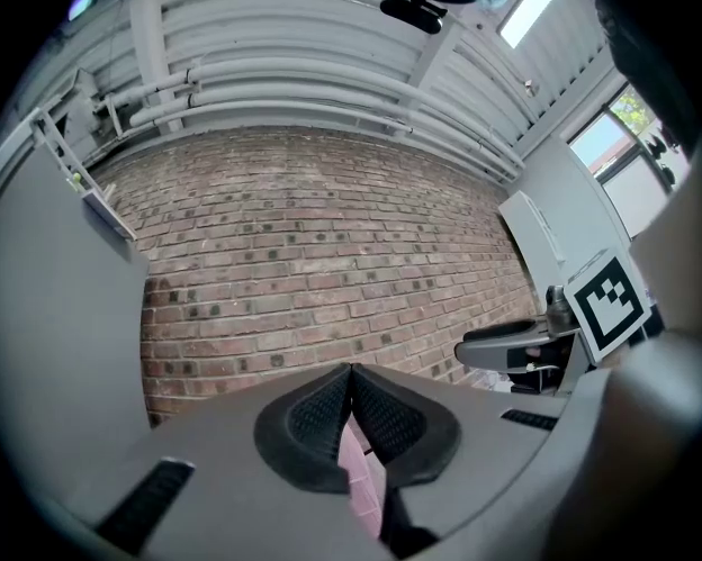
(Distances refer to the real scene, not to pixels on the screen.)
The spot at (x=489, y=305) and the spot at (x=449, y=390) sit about 104 cm from each other.
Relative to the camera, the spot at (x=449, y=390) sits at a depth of 7 cm.
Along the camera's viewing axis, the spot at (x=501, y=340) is 13 cm out.
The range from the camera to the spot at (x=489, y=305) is 79 cm.
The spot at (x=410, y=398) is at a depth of 6 cm.
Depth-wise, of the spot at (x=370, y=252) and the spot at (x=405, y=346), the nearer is the spot at (x=405, y=346).
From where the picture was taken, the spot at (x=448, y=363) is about 60 cm away.
